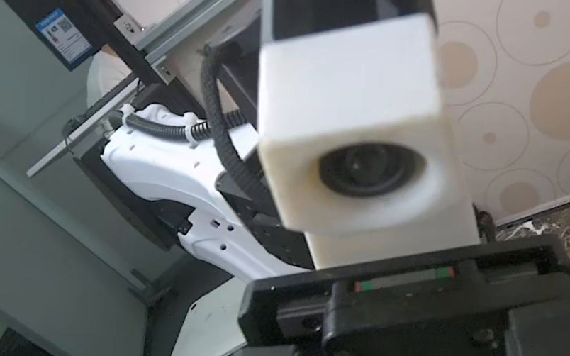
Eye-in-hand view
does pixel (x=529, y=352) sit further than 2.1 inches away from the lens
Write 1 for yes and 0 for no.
1
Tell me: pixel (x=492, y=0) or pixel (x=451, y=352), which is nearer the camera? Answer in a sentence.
Comparing pixel (x=492, y=0) with pixel (x=451, y=352), the nearer to the camera is pixel (x=451, y=352).
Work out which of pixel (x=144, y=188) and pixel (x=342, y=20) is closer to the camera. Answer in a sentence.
Comparing how far pixel (x=144, y=188) and pixel (x=342, y=20) are from the camera, the nearer is pixel (x=342, y=20).
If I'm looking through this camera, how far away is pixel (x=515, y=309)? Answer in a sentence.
The range from the camera to pixel (x=515, y=309) is 4.4 inches.
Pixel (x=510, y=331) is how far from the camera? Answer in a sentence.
The scene depth at pixel (x=510, y=331) is 4.4 inches.
